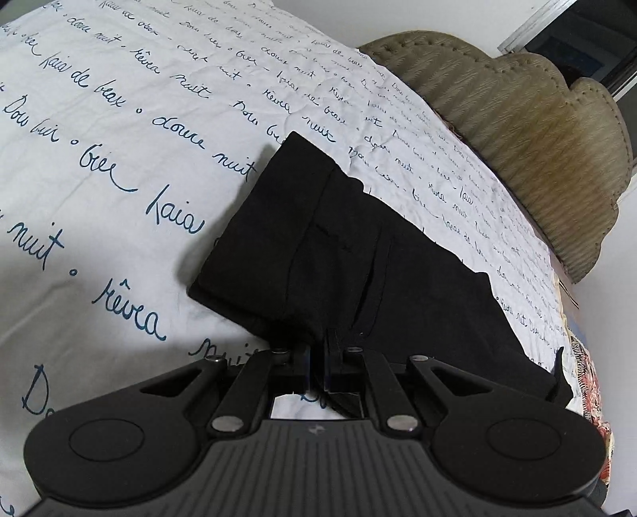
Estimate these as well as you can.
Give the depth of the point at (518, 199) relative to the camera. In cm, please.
From where the picture was taken, the point at (518, 199) is about 118.9 centimetres away.

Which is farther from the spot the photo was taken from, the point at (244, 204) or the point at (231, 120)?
Of the point at (244, 204) and the point at (231, 120), the more distant from the viewpoint is the point at (231, 120).

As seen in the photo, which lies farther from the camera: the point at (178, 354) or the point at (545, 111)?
Comparing the point at (545, 111) and the point at (178, 354), the more distant object is the point at (545, 111).

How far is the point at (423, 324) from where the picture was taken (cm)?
The camera is separated from the point at (423, 324) by 22.1 centimetres.

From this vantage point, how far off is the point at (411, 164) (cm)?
The distance from the camera to the point at (411, 164) is 40.6 centimetres.

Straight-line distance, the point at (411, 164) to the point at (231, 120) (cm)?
The straight-line distance between the point at (411, 164) and the point at (231, 120) is 27.9 centimetres.

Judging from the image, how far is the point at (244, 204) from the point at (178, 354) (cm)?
A string stretched from the point at (244, 204) to the point at (178, 354) would measure 9.9 centimetres.

